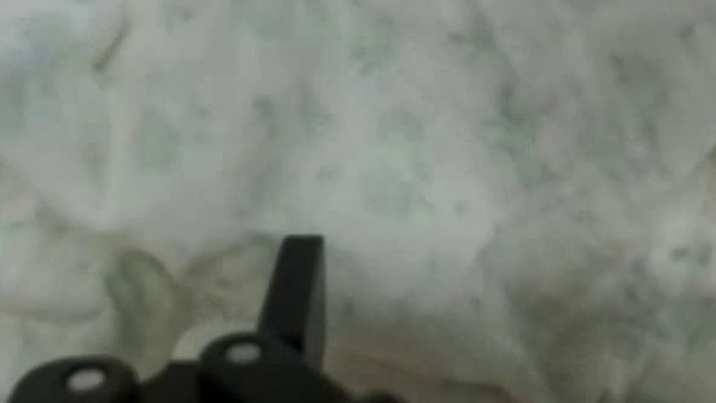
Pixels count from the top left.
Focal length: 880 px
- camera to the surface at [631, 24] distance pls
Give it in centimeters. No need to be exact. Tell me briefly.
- The camera sees the surface at [631, 24] at a depth of 16 cm.
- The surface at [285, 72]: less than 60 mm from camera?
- nope
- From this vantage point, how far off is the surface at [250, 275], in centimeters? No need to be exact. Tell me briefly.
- The surface at [250, 275] lies at roughly 17 cm from the camera.
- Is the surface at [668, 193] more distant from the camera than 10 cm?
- yep
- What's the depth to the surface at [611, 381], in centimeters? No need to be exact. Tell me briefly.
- The distance between the lens and the surface at [611, 381] is 19 cm.
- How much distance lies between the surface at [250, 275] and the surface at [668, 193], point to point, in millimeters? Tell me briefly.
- The real-world distance between the surface at [250, 275] and the surface at [668, 193] is approximately 83 mm.
